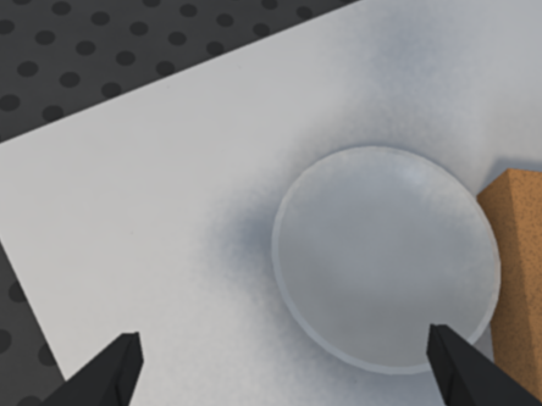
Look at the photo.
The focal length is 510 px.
Question: So is the spot at pixel (161, 109) closer to the fingertips, or the spot at pixel (56, 320)?
Answer: the spot at pixel (56, 320)

Question: With respect to the gripper, is the bowl @ (383, 257) located on the left or on the right?
Answer: right

Question: Is the spot at pixel (72, 228) positioned less than 20 cm from the arm's fingertips? Answer yes or no.
Answer: yes

